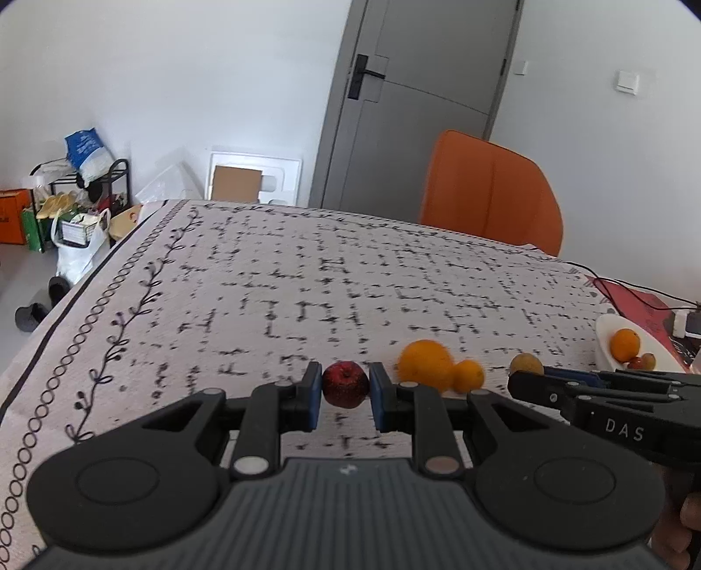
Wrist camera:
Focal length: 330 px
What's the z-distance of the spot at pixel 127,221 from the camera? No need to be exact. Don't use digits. one hundred twenty-eight centimetres
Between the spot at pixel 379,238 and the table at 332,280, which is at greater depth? the spot at pixel 379,238
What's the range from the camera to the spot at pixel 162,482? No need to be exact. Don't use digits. five centimetres
